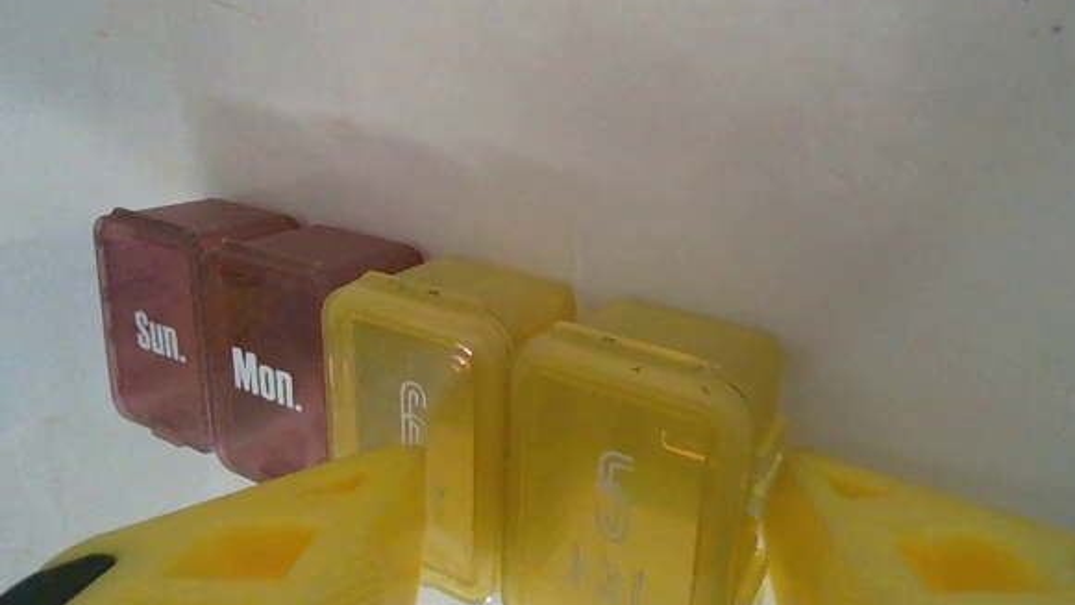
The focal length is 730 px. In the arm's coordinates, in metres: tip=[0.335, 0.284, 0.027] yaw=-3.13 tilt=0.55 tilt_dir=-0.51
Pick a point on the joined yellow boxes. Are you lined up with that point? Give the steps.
Joined yellow boxes: pixel (620, 500)
Spot straight below the gripper: (599, 480)
Error right in the picture ≈ 0.008 m
Error up in the picture ≈ 0.005 m (as if seen from straight overhead; perspective puts the point's pixel below the landing spot)
Picture right, in the arm's axes = (cos(yaw), sin(yaw)) = (cos(-3.13), sin(-3.13)) = (-1.000, -0.012)
Picture up, in the arm's axes = (-sin(yaw), cos(yaw)) = (0.012, -1.000)
Move = error right * picture right + error up * picture up = 0.008 * (-1.000, -0.012) + 0.005 * (0.012, -1.000) = (-0.008, -0.005) m
Goal = tip + move = (0.335, 0.284) + (-0.008, -0.005) = (0.327, 0.279) m
Length of the move = sqrt((-0.008)^2 + (-0.005)^2) = 0.009 m
Lined up (within 0.02 m)? 0.009 < 0.02, so yes
